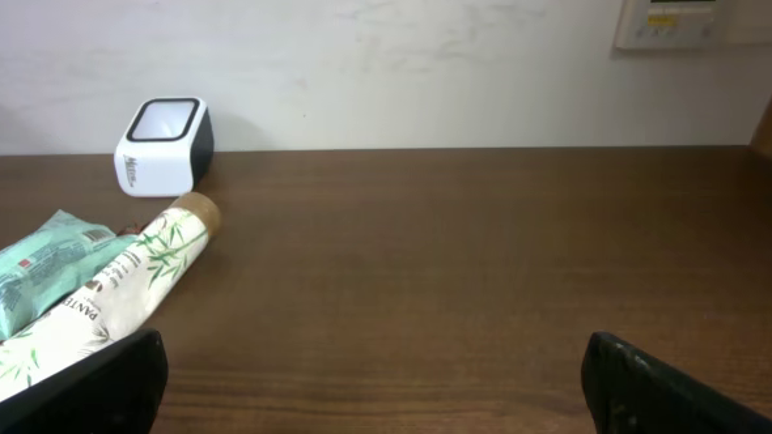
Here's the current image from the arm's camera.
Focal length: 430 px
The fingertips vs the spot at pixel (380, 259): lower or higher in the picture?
lower

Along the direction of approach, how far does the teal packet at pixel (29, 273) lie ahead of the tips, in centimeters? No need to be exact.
17

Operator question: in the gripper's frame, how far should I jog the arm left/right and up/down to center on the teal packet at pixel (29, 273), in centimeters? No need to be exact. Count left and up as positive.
(24, -10)

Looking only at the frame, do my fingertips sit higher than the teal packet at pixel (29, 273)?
no

